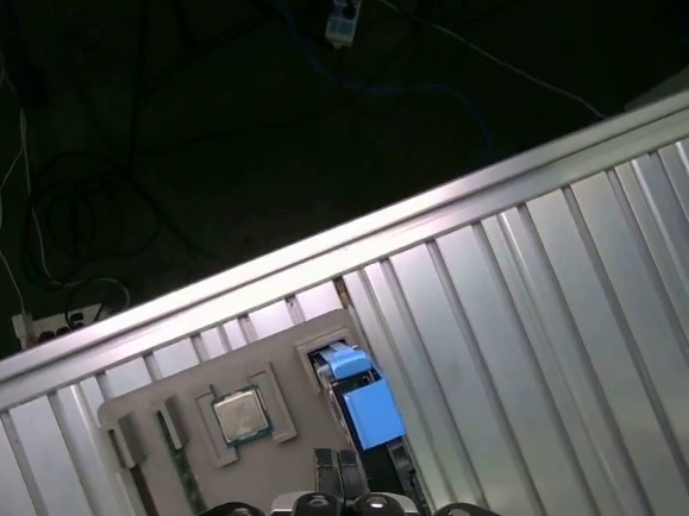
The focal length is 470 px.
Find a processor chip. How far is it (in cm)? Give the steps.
Position in the image: (240, 414)
Edges: (233, 393), (250, 438)
Apparent size = √((250 - 233)² + (438 - 393)²) = 48 px
Actual size ≈ 3.5 cm
Depth = focal length × actual size / apparent size = 470 × 3.5 / 48 = 34.3 cm
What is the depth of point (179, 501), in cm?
35.1
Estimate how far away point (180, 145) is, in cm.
118.8
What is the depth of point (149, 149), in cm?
118.7
